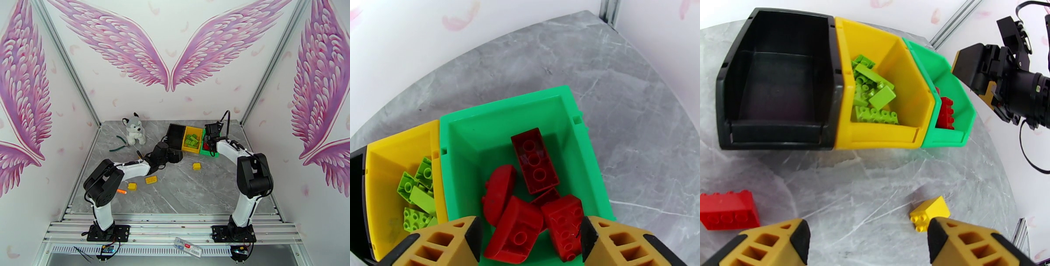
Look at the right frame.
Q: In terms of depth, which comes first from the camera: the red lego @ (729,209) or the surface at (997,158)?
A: The red lego @ (729,209) is closest.
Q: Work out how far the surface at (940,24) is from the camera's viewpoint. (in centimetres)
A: 51.1 centimetres or so.
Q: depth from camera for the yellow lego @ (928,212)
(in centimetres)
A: The camera is 19.7 centimetres from the yellow lego @ (928,212).
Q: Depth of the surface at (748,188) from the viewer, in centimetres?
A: Roughly 14.8 centimetres.
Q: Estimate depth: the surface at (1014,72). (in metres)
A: Close to 0.147 metres.
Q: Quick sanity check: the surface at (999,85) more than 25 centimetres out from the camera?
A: no
